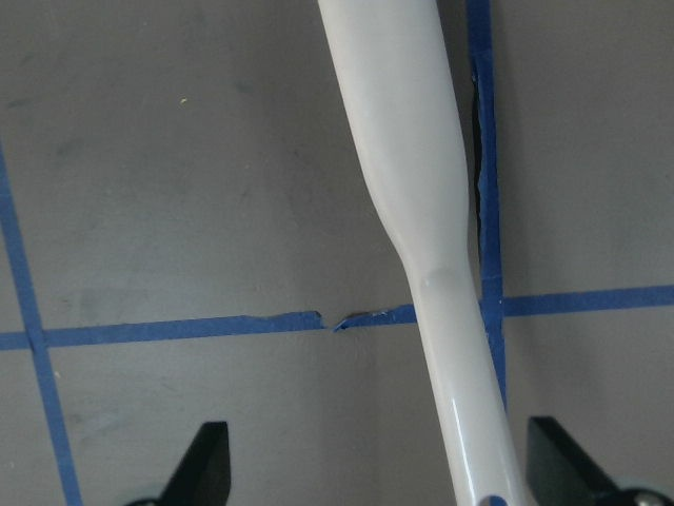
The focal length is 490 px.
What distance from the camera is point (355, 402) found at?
0.251 meters

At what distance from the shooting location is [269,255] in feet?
0.784

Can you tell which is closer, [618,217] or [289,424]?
[618,217]

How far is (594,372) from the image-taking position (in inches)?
9.32

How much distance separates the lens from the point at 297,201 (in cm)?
23.3

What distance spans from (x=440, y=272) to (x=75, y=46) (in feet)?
0.644

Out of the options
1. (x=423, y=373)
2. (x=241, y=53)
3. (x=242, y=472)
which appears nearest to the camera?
(x=241, y=53)

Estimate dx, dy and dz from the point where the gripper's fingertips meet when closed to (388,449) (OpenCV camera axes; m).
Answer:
(0.014, 0.044, 0.094)

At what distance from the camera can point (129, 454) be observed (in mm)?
268

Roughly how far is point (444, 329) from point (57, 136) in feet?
0.665

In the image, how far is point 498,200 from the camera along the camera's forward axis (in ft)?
0.735

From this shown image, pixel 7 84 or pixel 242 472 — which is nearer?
pixel 7 84

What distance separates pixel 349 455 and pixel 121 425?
0.124m

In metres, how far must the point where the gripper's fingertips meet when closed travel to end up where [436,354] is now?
0.034

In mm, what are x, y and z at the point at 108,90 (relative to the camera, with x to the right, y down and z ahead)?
(-108, -77, 229)

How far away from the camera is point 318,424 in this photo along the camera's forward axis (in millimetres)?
255

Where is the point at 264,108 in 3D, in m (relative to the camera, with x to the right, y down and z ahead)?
(-0.034, -0.067, 0.225)

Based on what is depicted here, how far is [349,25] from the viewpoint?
168 mm

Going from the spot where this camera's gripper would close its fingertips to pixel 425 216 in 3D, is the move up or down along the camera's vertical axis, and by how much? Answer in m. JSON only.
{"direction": "up", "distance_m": 0.071}

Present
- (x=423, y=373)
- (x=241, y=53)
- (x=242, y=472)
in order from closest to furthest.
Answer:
(x=241, y=53) < (x=423, y=373) < (x=242, y=472)

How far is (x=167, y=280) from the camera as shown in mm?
246

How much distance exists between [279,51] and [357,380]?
162 millimetres

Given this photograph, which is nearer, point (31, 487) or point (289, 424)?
point (289, 424)

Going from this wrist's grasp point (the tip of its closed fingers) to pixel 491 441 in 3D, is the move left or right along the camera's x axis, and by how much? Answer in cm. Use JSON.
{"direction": "right", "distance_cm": 4.0}

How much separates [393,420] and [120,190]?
178mm

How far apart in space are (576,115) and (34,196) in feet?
0.852

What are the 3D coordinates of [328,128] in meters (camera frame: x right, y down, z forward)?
(-0.005, -0.058, 0.224)
